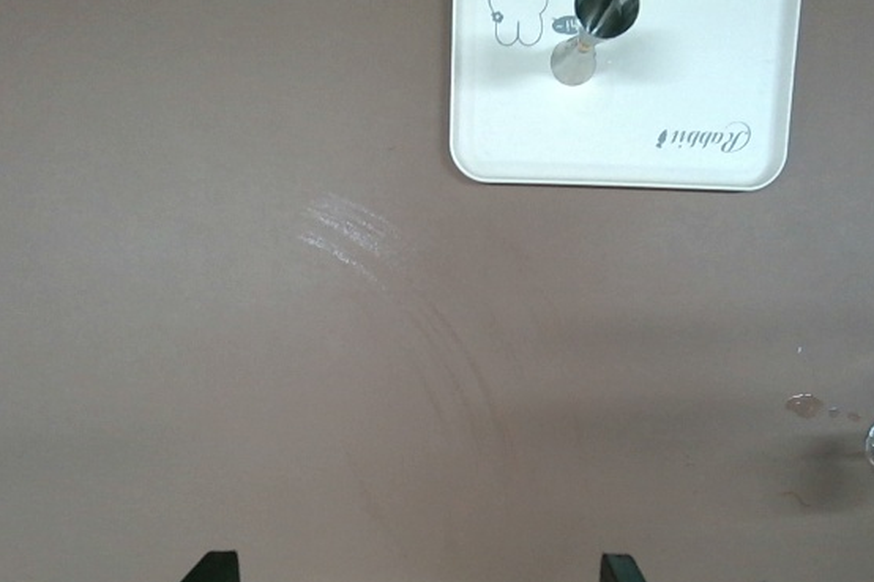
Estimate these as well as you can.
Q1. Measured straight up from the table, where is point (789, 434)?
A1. 0.0 centimeters

